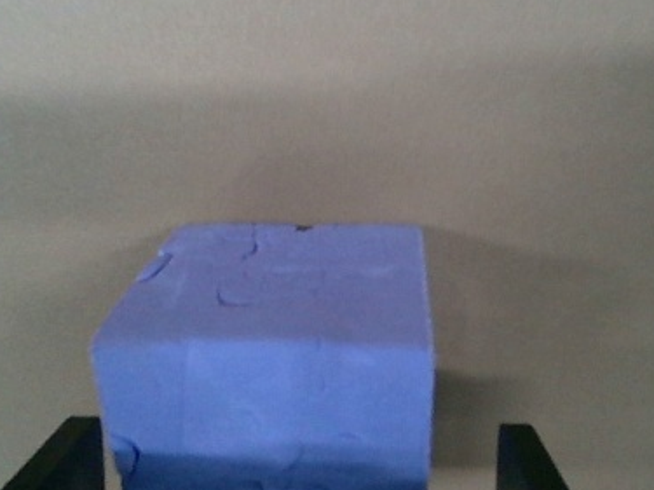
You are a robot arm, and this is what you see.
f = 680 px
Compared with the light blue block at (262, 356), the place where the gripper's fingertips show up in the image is lower.
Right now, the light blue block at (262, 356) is 63 mm from the gripper tips.
